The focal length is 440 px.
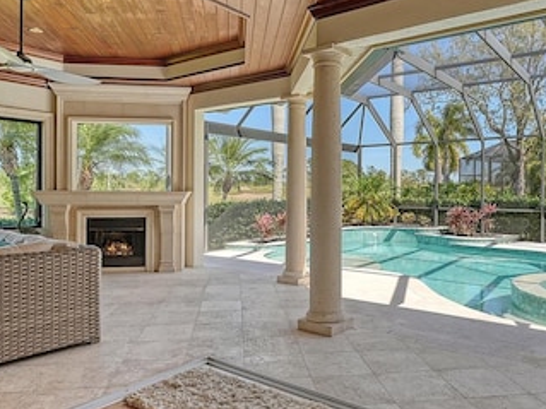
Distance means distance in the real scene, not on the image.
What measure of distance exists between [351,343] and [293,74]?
3451 millimetres

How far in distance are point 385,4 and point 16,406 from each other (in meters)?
3.79

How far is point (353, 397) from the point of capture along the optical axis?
2735 mm

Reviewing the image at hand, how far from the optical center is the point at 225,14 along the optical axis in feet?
15.1

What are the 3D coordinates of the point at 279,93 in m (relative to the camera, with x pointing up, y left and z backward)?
(1.57, -0.12, -6.10)

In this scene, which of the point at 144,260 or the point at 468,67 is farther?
the point at 468,67

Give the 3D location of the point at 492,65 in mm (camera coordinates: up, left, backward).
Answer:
(3181, -5049, -9585)

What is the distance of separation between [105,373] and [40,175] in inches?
189

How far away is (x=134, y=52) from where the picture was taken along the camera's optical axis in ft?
20.6

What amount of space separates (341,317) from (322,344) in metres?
0.40

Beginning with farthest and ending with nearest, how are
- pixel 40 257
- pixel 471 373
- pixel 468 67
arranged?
pixel 468 67 → pixel 40 257 → pixel 471 373

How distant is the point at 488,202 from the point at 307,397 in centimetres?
978

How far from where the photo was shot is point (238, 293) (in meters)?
5.54

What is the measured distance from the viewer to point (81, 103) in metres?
6.99

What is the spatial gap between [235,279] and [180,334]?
238cm

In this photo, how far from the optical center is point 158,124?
722cm

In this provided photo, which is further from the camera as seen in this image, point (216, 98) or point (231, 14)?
point (216, 98)

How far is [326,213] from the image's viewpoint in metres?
3.92

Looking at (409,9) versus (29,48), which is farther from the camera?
(29,48)

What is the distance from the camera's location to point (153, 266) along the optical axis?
714 cm

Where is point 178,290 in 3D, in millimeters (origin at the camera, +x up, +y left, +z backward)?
(-1106, 1194, -5794)

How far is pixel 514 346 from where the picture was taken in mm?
3463

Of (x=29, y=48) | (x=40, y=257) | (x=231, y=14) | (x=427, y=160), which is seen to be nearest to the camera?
(x=40, y=257)
